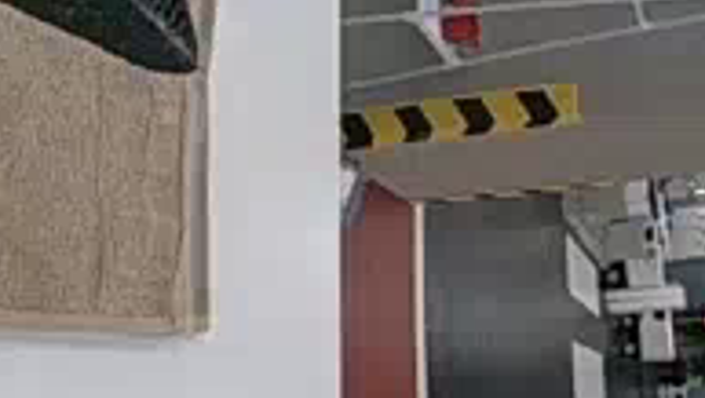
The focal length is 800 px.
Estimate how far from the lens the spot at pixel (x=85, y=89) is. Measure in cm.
42.9
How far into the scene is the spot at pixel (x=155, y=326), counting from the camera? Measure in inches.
17.6
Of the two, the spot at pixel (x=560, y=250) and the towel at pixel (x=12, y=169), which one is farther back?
spot at pixel (x=560, y=250)
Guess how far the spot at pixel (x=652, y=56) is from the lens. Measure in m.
2.092
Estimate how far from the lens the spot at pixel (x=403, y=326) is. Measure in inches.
121.5
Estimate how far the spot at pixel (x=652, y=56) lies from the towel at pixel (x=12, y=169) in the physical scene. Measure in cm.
200.0
